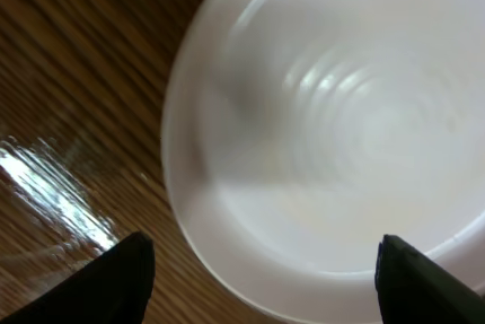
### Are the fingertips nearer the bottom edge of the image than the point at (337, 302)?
nope

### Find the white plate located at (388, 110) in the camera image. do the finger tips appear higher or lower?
lower

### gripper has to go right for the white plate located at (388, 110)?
yep

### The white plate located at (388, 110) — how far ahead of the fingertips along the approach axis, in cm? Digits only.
7.7

